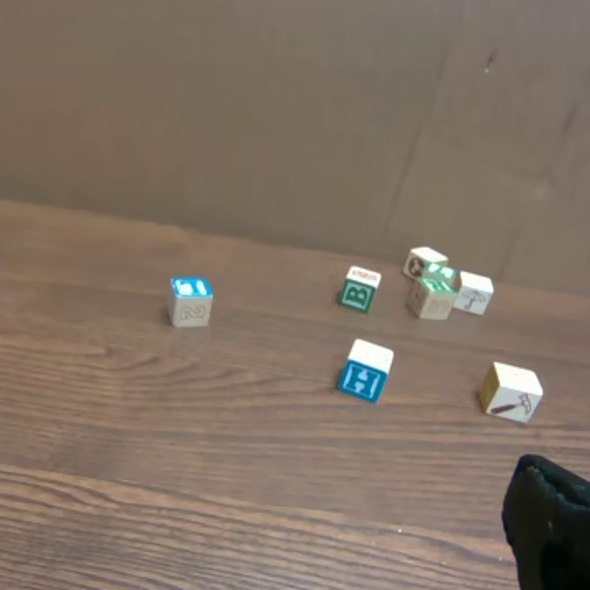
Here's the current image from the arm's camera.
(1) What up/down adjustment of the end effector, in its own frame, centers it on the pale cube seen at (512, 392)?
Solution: down by 0.161 m
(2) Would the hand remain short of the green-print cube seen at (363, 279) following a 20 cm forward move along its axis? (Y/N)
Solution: Y
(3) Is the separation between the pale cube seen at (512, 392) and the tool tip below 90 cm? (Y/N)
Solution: Y
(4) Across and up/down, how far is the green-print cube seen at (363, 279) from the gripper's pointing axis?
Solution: right by 0.134 m; down by 0.136 m
